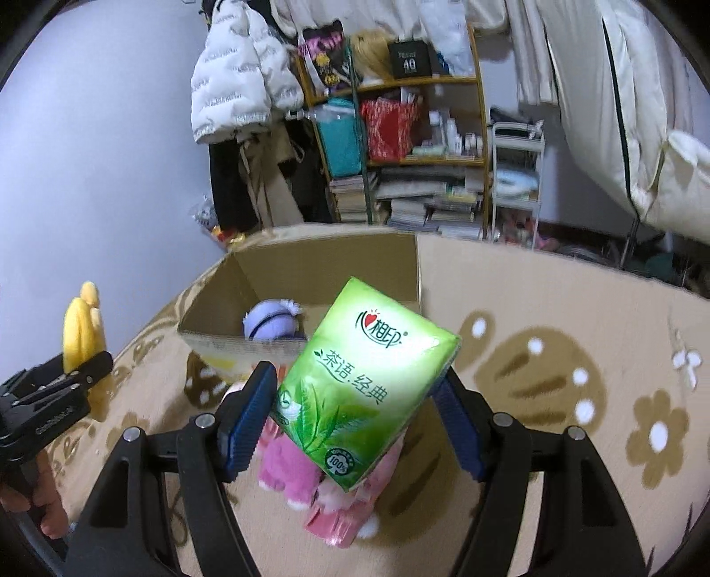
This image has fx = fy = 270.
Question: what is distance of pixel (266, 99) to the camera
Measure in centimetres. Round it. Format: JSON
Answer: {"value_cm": 75}

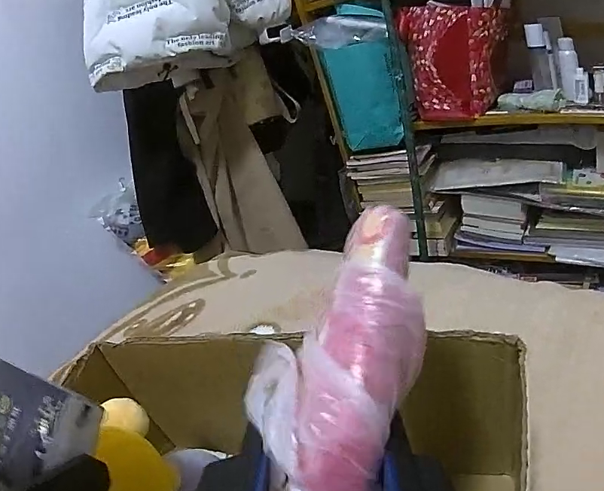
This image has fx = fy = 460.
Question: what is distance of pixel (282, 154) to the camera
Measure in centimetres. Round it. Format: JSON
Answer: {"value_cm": 119}

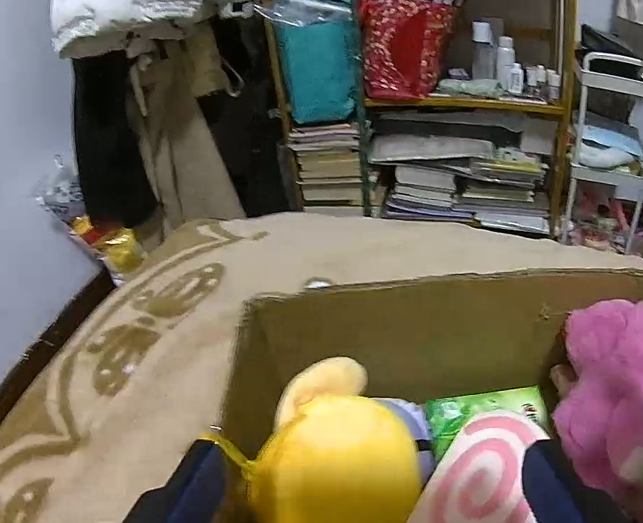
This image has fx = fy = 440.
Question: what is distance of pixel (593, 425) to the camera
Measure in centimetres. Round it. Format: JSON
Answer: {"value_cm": 16}

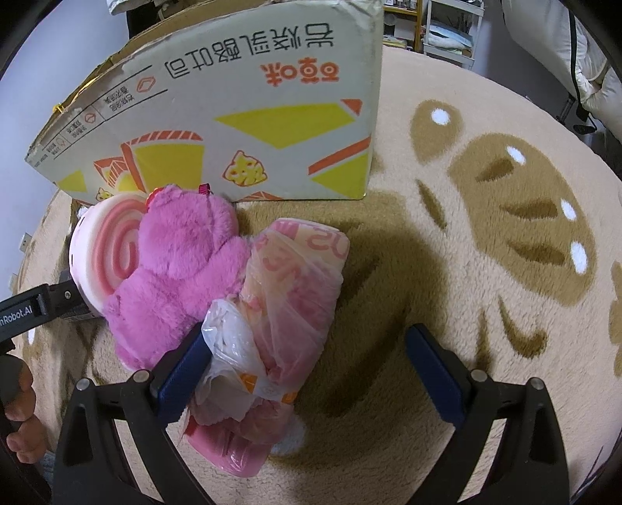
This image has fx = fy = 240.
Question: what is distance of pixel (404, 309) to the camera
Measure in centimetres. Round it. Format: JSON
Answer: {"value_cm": 11}

